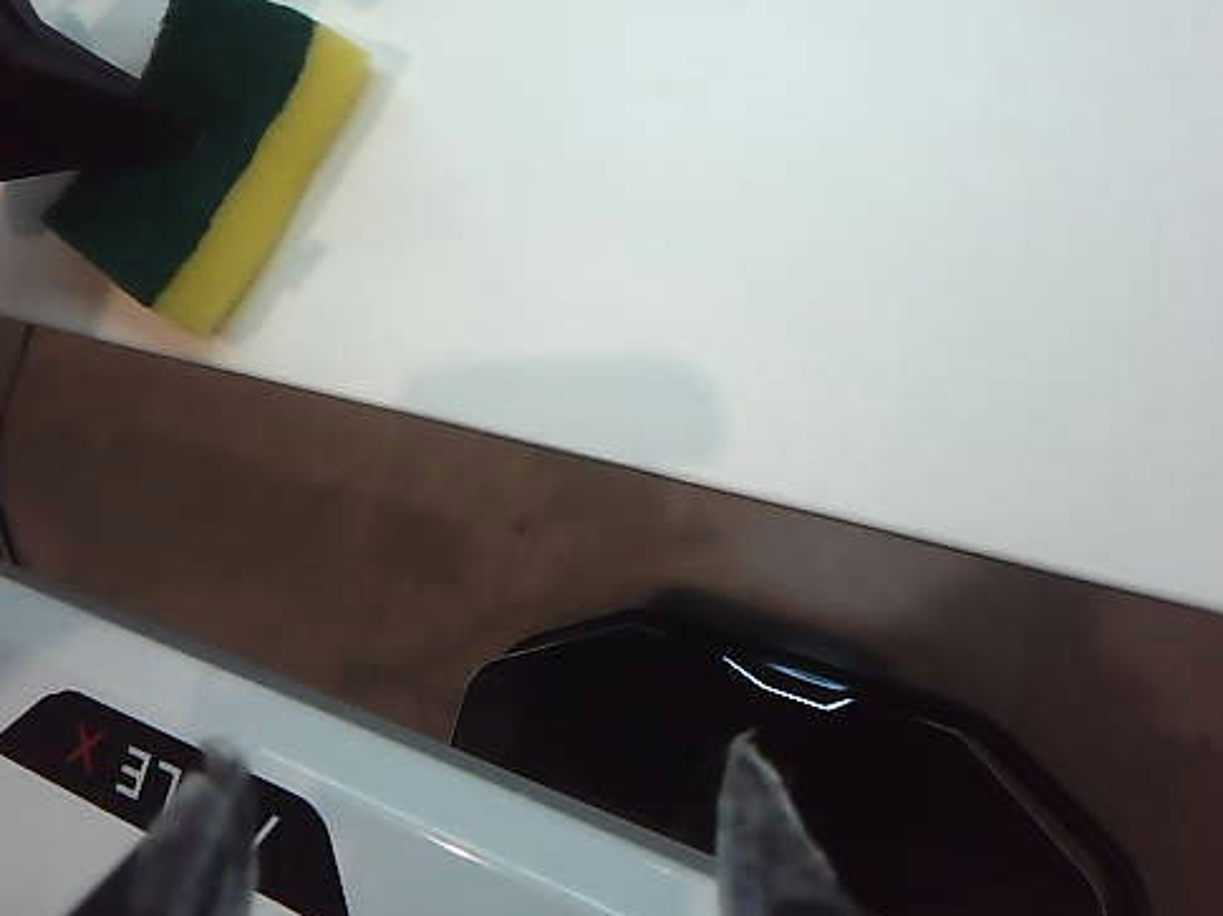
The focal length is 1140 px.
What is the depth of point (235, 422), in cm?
138.4
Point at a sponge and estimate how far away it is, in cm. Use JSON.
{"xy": [263, 82], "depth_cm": 35.5}
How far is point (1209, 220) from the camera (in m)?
0.255
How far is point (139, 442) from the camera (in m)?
1.444
